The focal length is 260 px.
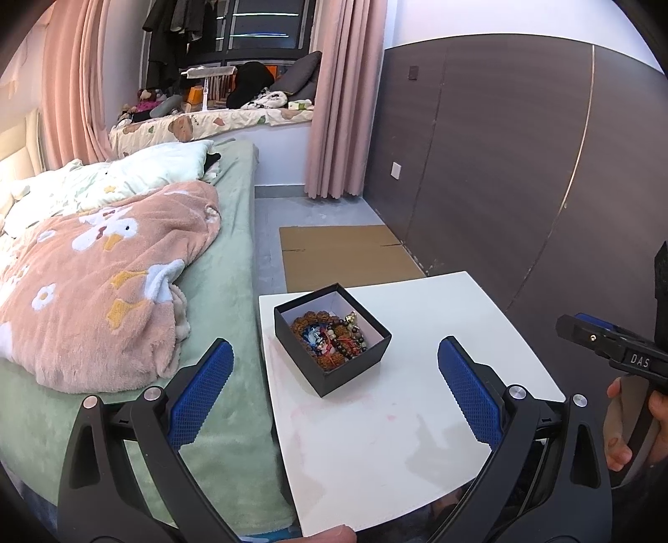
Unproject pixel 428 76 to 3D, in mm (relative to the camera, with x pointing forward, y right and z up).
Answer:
(985, 488, 987)

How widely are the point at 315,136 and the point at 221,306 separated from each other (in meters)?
1.431

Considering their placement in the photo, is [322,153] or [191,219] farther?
[322,153]

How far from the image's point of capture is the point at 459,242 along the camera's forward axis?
3.316ft

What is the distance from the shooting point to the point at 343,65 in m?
1.227

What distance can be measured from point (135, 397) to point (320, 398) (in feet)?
0.823

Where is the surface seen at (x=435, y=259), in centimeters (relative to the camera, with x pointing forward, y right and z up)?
(118.8, 49.2, 4.1)

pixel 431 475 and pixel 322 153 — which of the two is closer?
pixel 431 475

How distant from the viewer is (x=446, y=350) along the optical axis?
0.101m

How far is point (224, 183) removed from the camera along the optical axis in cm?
82.2

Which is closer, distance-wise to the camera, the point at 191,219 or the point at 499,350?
the point at 499,350

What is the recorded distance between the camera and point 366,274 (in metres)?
1.223

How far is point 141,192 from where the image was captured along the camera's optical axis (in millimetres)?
614

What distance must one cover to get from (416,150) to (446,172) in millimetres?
278

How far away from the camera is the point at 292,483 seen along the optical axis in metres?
0.197

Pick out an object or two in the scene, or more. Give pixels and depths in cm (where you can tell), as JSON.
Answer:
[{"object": "dark panelled wall", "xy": [522, 167], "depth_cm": 64.5}, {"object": "bed", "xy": [226, 293], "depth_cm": 41.7}, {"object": "white table", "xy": [397, 439], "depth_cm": 25.0}, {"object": "pink blanket", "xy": [105, 284]}, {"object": "small black open box", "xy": [347, 368], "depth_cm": 27.8}]

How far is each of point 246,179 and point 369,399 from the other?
851mm

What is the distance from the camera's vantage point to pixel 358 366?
0.300 meters
